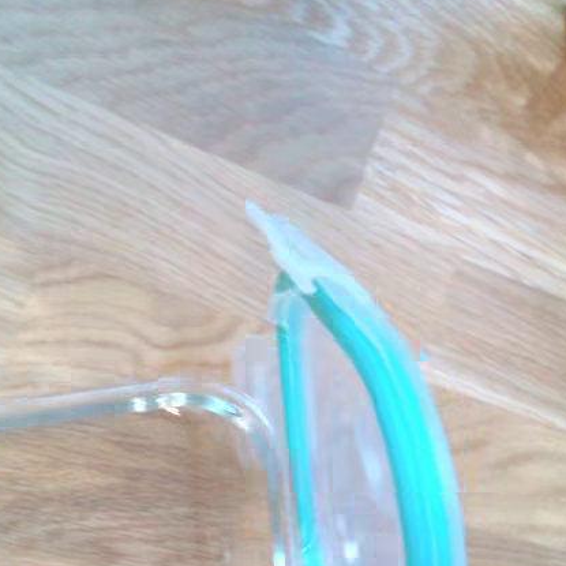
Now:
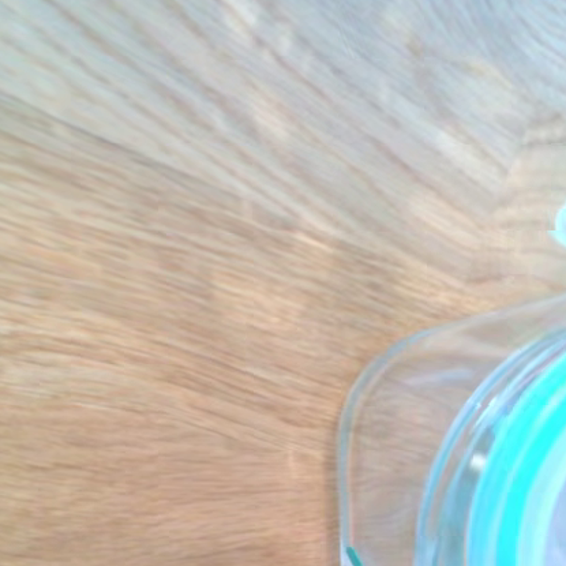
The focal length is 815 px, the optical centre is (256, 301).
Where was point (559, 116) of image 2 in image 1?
[71, 261]
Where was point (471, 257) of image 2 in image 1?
out of view
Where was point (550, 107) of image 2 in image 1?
[58, 254]
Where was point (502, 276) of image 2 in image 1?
[35, 381]
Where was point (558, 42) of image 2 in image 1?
[55, 208]
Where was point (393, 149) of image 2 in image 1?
out of view
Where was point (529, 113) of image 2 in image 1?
[37, 260]
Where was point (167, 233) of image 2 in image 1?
out of view
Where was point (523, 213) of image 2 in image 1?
[47, 334]
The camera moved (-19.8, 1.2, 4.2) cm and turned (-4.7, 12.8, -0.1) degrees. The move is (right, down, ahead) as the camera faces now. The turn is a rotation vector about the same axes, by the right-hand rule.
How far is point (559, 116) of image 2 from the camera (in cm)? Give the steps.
Match in image 1: (71, 261)
Lens distortion: small
Corrected for the turn = (71, 261) rotated by (4.7, -12.8, 0.1) degrees = (-137, 187)
Shift in x = -137 − 559 = -696 px
Pixels from centre = -137 − 256 = -393 px
Depth = (focal length × move right − pixels from centre × move ahead) / shift = (815 × (-19.8) − (-393) × 4.2) / (-696) = (-16137 − (-1650.6)) / (-696) = -14486.4 / (-696) = 20.8 cm
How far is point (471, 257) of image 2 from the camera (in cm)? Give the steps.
Match in image 1: out of view, so can't triangulate
Depth ≈ 20.6 cm
